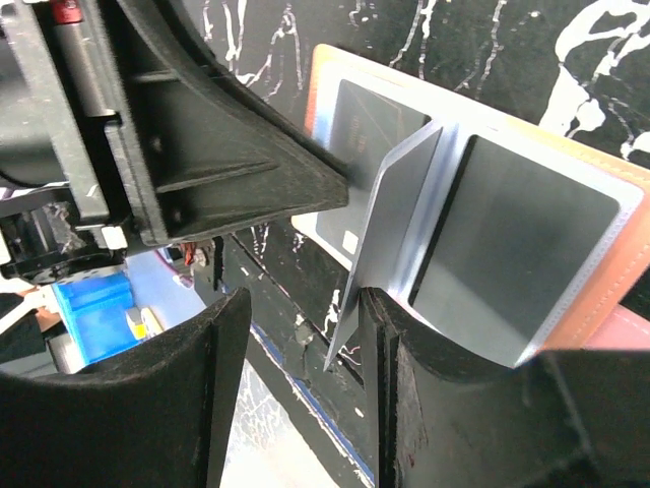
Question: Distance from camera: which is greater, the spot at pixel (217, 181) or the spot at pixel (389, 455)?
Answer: spot at pixel (217, 181)

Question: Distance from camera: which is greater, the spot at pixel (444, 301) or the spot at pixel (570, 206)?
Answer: spot at pixel (444, 301)

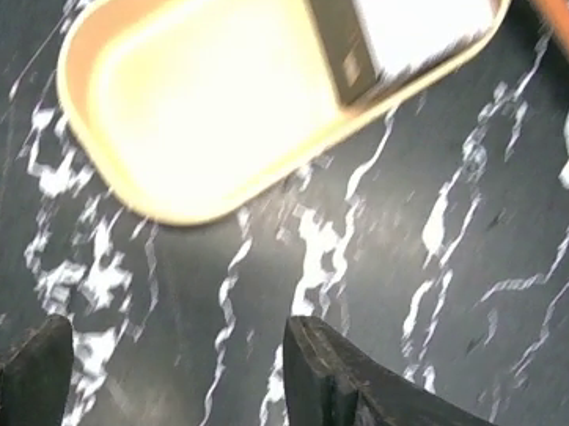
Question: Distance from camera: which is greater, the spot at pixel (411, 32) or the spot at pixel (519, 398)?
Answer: spot at pixel (519, 398)

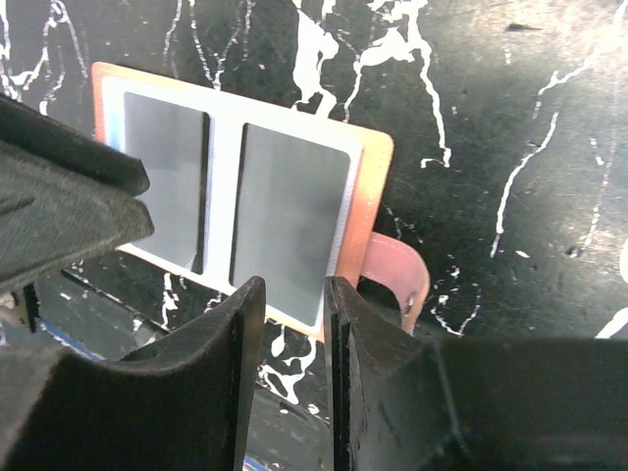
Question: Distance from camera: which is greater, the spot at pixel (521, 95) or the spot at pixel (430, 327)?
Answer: spot at pixel (430, 327)

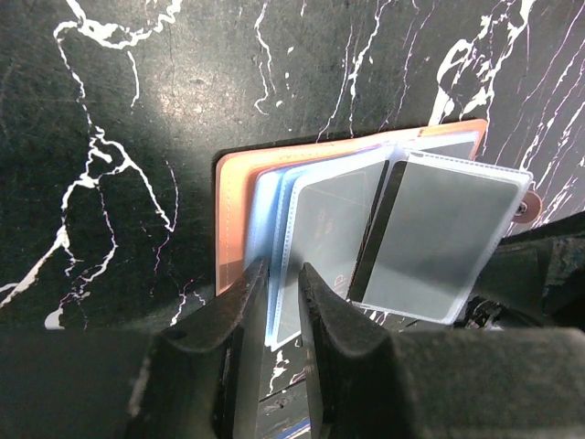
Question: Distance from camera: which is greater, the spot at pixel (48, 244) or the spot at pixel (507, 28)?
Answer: spot at pixel (507, 28)

